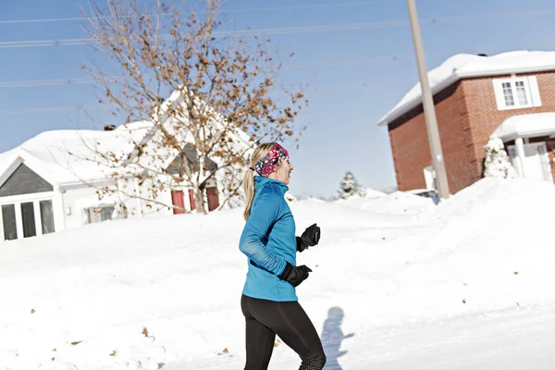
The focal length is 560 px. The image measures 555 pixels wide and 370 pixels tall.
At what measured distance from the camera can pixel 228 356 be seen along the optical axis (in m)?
6.41

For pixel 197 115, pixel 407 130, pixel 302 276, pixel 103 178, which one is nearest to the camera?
pixel 302 276

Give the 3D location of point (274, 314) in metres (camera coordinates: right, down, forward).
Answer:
(-0.02, 0.71, 3.03)

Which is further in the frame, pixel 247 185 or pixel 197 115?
pixel 197 115

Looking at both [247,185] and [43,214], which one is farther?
[43,214]

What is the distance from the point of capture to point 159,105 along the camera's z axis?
13.1 m

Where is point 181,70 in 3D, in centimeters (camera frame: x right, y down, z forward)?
(-225, -268, 1302)

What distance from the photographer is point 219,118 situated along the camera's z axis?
13.0 metres

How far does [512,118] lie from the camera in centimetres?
2330

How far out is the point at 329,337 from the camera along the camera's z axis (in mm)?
6750

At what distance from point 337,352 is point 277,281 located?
3204 millimetres

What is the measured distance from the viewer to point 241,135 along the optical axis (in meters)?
16.2

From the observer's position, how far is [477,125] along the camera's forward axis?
78.0 feet

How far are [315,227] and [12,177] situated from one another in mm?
18873

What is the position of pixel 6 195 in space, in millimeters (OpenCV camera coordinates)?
(-9492, 373, 19484)

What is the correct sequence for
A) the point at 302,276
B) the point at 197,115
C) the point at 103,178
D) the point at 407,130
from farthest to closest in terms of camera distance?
the point at 407,130, the point at 103,178, the point at 197,115, the point at 302,276

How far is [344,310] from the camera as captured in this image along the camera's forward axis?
749 cm

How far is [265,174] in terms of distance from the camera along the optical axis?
320 centimetres

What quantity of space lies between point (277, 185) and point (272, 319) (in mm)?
742

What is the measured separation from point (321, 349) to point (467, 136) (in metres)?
22.6

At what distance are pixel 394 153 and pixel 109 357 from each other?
27.5 metres

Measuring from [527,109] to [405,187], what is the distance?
343 inches

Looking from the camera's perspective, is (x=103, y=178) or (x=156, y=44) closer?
(x=156, y=44)
